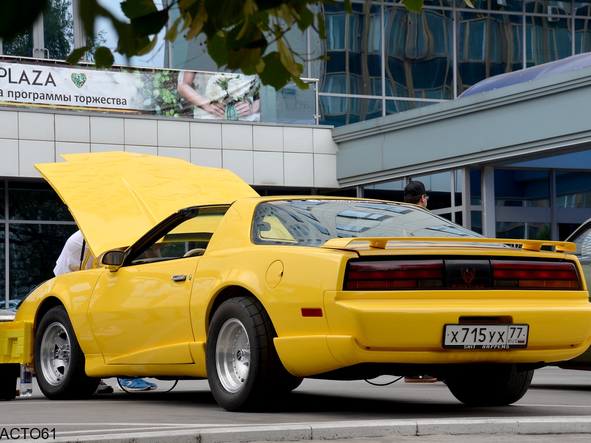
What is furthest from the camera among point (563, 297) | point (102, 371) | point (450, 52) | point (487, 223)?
point (450, 52)

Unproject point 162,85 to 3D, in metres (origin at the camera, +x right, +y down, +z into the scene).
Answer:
(-2.68, -2.75, 33.78)

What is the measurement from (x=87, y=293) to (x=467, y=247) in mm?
3994

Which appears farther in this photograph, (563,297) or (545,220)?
(545,220)

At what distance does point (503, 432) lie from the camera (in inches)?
342

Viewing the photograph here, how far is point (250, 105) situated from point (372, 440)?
26.8 m

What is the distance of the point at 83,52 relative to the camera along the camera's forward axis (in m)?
4.63

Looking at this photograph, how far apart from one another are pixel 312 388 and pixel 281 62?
10031 millimetres

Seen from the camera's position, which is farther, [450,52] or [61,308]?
[450,52]

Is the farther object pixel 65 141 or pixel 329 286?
pixel 65 141

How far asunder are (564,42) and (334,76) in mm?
8142

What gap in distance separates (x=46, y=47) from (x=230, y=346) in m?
25.2

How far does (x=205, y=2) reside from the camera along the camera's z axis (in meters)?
4.28

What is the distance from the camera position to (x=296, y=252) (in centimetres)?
952

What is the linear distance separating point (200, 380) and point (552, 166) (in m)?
14.8

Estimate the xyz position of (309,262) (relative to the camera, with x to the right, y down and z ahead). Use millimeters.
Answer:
(80, 230, 9312)

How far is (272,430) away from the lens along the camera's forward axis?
813 centimetres

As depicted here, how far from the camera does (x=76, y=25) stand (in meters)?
3.47

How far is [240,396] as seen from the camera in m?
9.96

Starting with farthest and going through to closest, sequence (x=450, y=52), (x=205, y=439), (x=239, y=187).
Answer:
(x=450, y=52)
(x=239, y=187)
(x=205, y=439)

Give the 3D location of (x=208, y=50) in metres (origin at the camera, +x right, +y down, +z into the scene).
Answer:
(-0.25, -0.50, 4.89)

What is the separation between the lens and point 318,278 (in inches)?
360

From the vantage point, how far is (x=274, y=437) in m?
8.06
